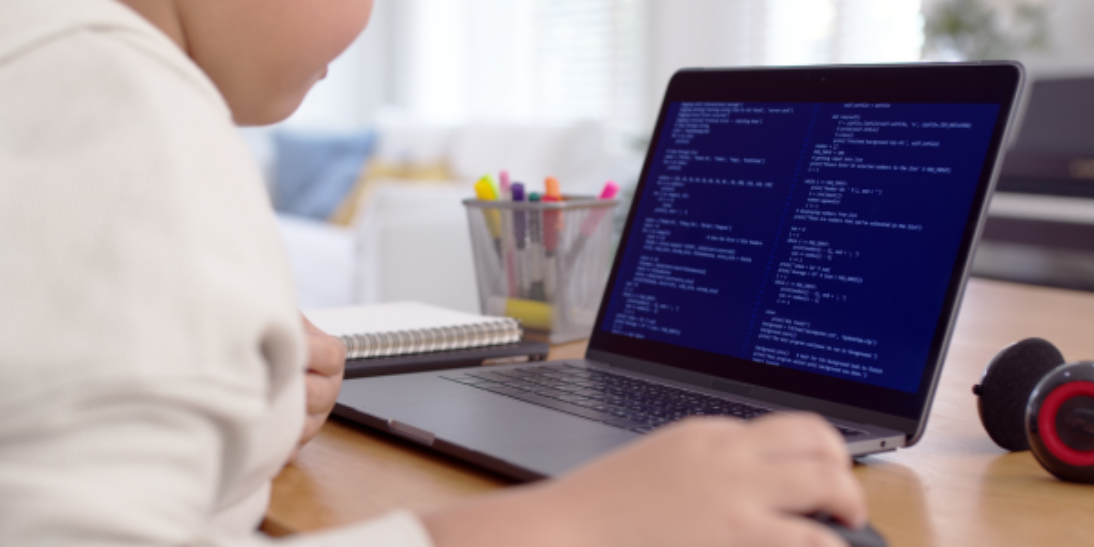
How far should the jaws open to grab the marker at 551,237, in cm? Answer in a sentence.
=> I'd put it at 1.1 cm.
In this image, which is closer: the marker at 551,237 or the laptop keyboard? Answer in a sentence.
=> That's the laptop keyboard.
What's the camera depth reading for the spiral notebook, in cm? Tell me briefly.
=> Roughly 93.6 cm from the viewpoint.
